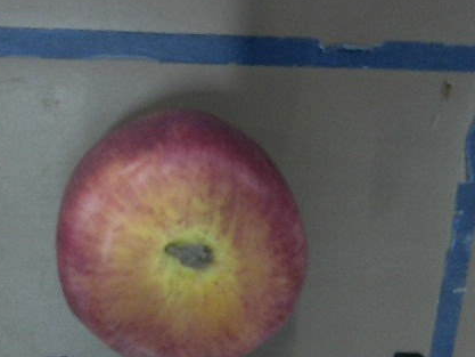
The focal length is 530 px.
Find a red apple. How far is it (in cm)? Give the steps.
Location: (181, 250)
Opposite edges: (66, 299), (288, 188)
Apparent size = √((288 - 66)² + (299 - 188)²) = 248 px
True size ≈ 6.9 cm
Distance from the camera = focal length × true size / apparent size = 530 × 6.9 / 248 = 14.7 cm
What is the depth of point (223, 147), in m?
0.146
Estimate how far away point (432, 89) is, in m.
0.190
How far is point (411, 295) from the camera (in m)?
0.211
